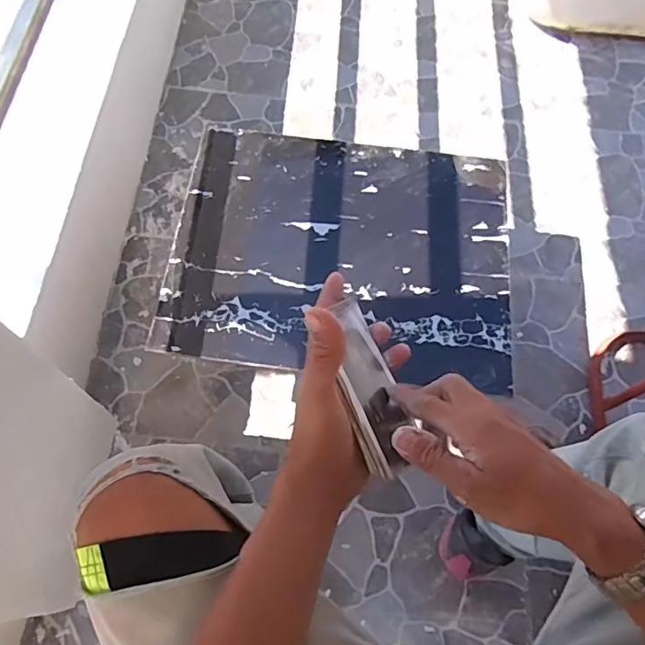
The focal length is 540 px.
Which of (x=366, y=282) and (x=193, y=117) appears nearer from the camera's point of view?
(x=366, y=282)

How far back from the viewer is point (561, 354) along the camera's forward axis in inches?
38.56

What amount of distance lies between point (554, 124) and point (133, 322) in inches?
38.59

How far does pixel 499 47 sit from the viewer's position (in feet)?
4.207

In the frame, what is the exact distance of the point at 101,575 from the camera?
0.378 meters

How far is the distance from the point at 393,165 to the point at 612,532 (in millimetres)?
705

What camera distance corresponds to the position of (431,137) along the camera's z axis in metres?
1.184

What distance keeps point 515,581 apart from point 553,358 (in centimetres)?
38.8

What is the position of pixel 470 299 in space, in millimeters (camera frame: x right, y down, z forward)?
(224, -34, 823)

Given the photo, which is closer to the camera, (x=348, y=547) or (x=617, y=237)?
(x=348, y=547)

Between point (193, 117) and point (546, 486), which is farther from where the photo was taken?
point (193, 117)

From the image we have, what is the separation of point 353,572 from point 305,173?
0.647m

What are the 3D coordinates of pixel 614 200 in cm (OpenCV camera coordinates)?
(59.8, -24.9, 112.1)

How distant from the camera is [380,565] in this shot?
832 millimetres

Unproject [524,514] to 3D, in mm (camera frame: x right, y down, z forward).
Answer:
(129, 123, 345)

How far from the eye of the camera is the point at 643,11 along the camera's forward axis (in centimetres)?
122.9

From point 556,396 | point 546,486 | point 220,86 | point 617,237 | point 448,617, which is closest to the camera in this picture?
point 546,486

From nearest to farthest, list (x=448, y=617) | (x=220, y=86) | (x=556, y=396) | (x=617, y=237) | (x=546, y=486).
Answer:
(x=546, y=486) < (x=448, y=617) < (x=556, y=396) < (x=617, y=237) < (x=220, y=86)

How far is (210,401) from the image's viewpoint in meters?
0.917

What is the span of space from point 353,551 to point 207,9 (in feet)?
4.111

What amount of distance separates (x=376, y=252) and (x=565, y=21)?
2.706 ft

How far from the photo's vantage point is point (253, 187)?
890mm

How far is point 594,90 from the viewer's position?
1225 millimetres
